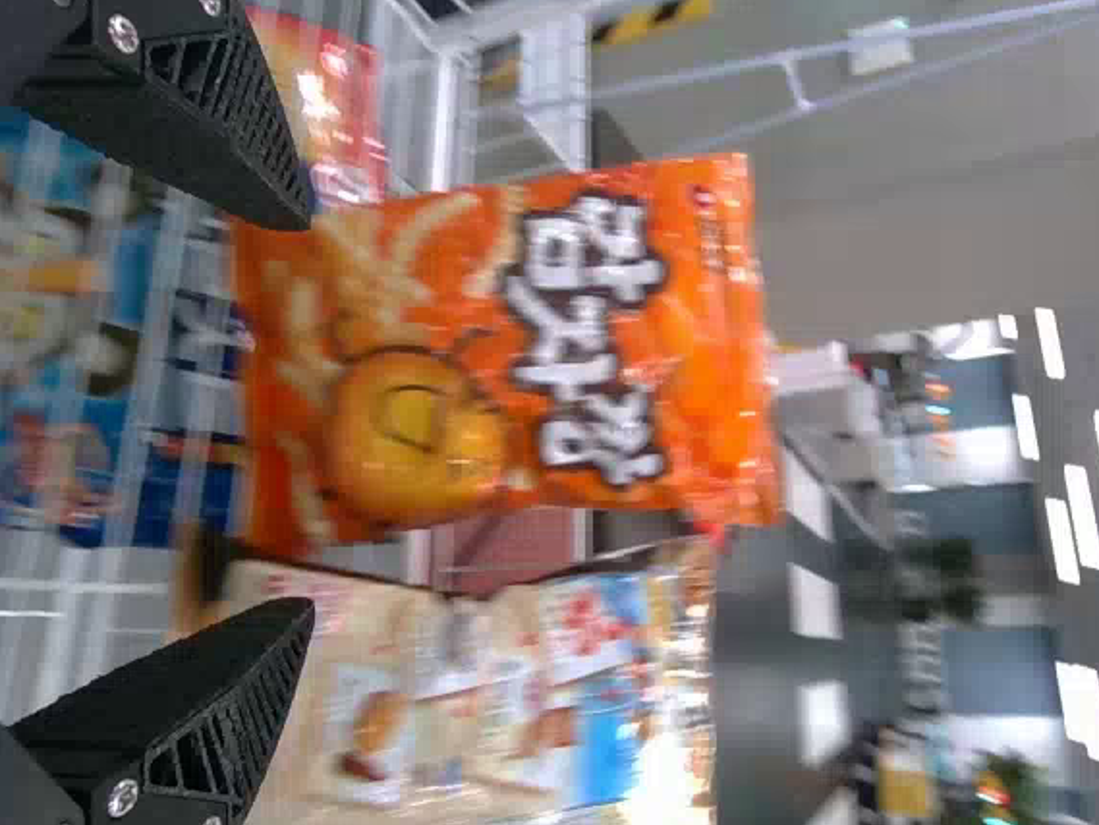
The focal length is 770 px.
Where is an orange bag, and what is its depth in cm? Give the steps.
Location: (551, 339)
Edge pixels: (247, 372), (765, 338)
Size in the image = √((765 − 247)² + (372 − 338)²) = 519 px
True size ≈ 21.6 cm
Distance = focal length × true size / size in the image = 770 × 21.6 / 519 = 32.0 cm
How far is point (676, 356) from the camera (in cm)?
30.7
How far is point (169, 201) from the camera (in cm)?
35.6
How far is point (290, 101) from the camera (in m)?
0.38
